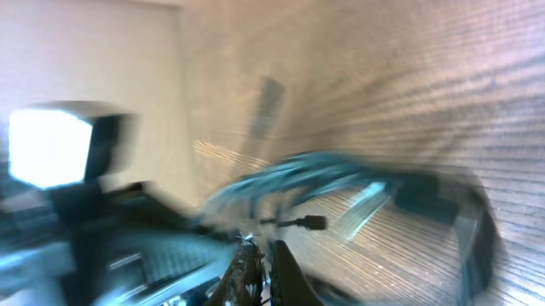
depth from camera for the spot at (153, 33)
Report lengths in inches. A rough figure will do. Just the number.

31

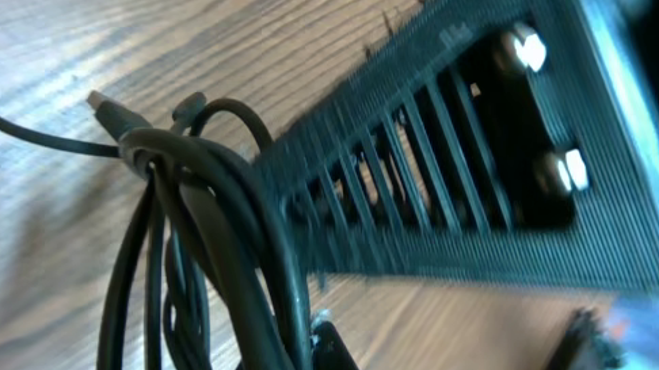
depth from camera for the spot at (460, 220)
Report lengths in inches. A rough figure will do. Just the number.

3

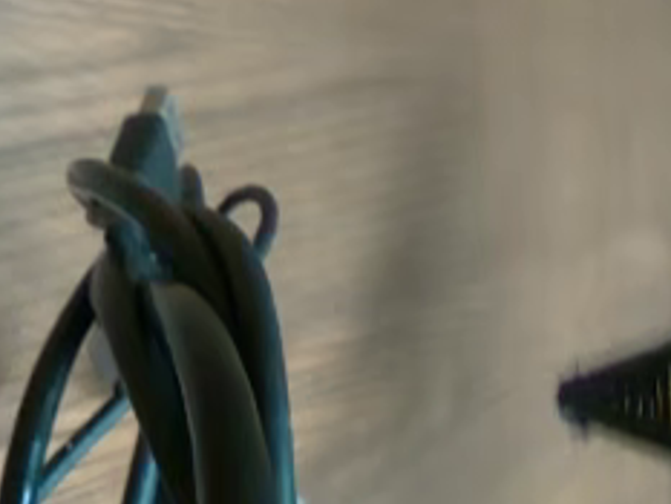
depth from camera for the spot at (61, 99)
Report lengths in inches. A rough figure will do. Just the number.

11

